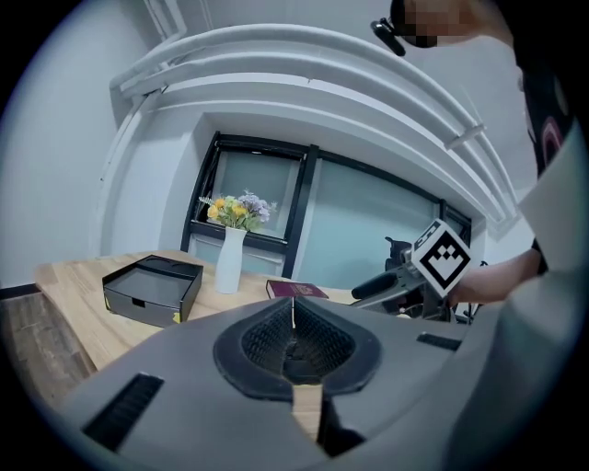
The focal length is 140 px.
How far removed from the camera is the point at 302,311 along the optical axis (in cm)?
9.5

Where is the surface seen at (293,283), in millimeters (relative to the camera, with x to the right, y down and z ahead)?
(-2, 231, 598)

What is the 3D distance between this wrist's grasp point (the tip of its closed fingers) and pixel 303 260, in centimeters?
108.7

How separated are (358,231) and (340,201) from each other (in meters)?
0.313

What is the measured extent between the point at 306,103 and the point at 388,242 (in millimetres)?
1418

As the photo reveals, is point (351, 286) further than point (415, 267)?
Yes

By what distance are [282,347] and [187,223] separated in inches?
50.55

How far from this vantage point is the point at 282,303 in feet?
0.322

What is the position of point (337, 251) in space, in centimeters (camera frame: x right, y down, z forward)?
(38.7, 17.1, 119.0)

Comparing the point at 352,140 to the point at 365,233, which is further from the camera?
the point at 365,233

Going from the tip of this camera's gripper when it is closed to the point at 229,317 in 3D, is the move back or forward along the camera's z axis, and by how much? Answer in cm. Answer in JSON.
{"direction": "back", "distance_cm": 3.5}

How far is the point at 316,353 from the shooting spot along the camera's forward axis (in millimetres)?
79

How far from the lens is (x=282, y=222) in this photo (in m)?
1.248

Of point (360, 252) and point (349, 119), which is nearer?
point (349, 119)

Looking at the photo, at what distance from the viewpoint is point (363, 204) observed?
1.197m

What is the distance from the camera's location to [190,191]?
3.225 ft

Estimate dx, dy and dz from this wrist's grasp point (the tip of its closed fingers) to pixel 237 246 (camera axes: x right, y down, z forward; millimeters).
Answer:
(-209, -4, 370)

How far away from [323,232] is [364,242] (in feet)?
1.355

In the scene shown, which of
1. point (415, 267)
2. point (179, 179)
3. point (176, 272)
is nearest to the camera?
point (415, 267)

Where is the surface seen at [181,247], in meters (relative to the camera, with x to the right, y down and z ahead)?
(-0.953, 0.133, 0.994)

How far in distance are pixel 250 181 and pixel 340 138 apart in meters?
0.849

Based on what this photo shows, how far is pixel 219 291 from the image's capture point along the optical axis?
44.0 centimetres

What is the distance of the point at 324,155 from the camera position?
112.2 centimetres

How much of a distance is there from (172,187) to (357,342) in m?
1.190

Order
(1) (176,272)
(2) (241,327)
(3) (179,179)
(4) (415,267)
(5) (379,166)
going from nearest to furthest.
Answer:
(2) (241,327) < (4) (415,267) < (1) (176,272) < (3) (179,179) < (5) (379,166)

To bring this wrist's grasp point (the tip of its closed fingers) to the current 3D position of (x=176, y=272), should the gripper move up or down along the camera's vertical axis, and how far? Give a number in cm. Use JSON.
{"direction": "down", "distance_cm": 6.6}

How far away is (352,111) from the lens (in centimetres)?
79.7
